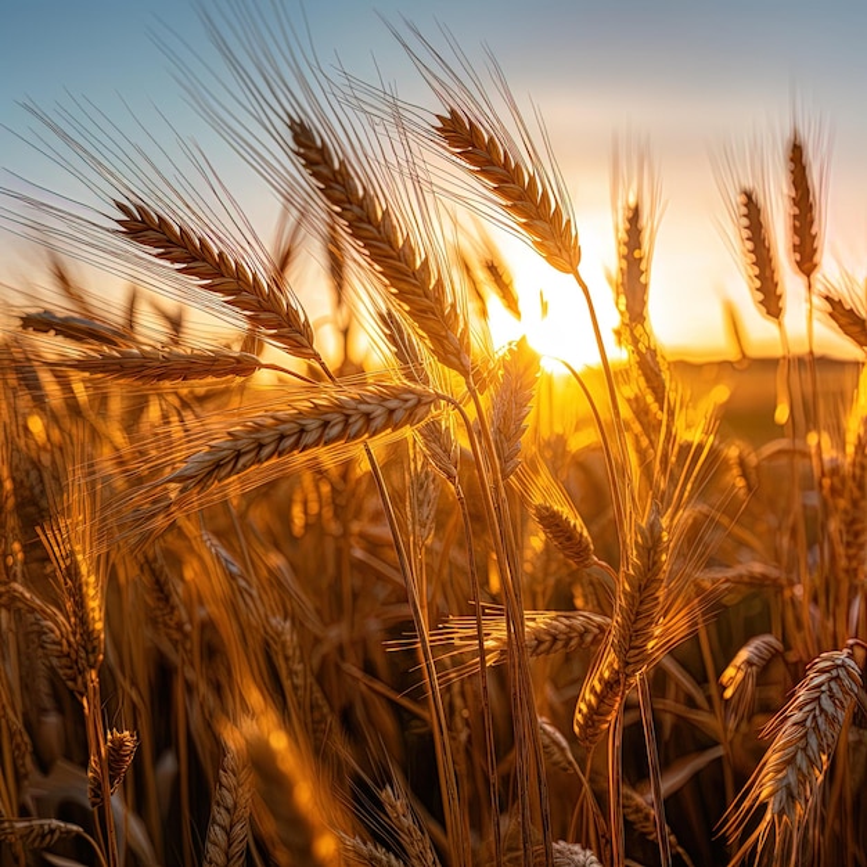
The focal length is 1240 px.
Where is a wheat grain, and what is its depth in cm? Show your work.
Location: (387, 249)
Endpoints: (292, 119), (470, 371)
Apparent span = √((470 - 292)² + (371 - 119)²) = 309 px
Physical span ≈ 10.3 cm
Distance = focal length × physical span / apparent span = 1240 × 10.3 / 309 = 41.3 cm
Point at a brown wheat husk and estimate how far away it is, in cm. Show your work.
Location: (306, 430)
Endpoints: (165, 479), (434, 394)
Apparent span = √((434 - 165)² + (479 - 394)²) = 282 px
Physical span ≈ 8.6 cm
Distance = focal length × physical span / apparent span = 1240 × 8.6 / 282 = 37.8 cm
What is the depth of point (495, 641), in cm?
47.4
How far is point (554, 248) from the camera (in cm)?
45.2
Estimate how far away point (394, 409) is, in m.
0.384
